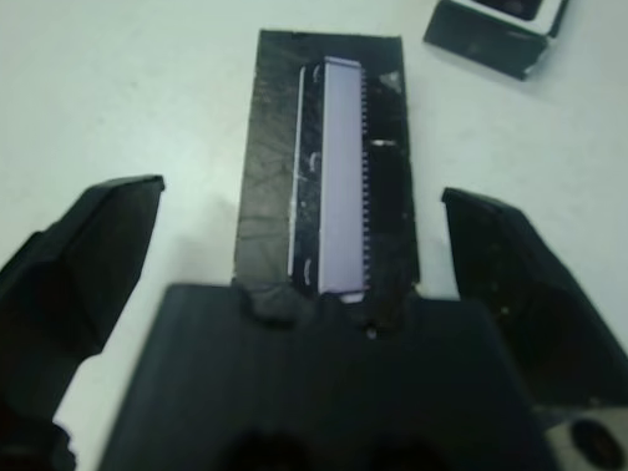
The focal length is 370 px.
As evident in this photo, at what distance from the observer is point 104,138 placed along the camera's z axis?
0.144 meters

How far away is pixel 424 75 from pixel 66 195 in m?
0.156

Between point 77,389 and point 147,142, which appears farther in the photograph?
point 147,142

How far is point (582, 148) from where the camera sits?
6.15 inches

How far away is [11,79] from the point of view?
15.1 cm

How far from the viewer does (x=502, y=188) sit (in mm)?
147

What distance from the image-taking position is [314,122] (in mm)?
116

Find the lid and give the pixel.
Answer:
(329, 178)

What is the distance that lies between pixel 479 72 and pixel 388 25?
0.157ft

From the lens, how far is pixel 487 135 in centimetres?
15.6

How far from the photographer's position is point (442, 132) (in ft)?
0.508

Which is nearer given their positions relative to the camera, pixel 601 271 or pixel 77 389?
pixel 77 389

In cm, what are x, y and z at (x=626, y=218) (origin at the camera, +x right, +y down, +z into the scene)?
(12.1, -0.7, 14.6)

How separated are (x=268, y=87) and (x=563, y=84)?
138mm

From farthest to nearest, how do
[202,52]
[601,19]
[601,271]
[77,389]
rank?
[601,19] → [202,52] → [601,271] → [77,389]

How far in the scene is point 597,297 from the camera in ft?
0.441

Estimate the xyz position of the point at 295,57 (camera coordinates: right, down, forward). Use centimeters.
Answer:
(-0.6, -6.1, 12.4)
